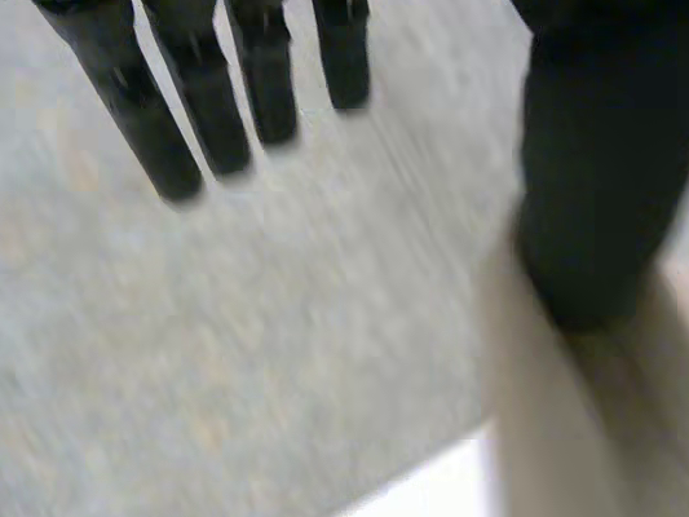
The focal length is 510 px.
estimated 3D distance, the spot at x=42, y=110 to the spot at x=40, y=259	14.8 centimeters.
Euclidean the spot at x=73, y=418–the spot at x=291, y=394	21.1 centimeters.
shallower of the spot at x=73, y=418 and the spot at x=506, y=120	The spot at x=73, y=418.
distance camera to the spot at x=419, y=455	53.0 centimeters.
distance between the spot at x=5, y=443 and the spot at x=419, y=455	40.5 centimeters.
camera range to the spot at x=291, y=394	51.8 centimeters.
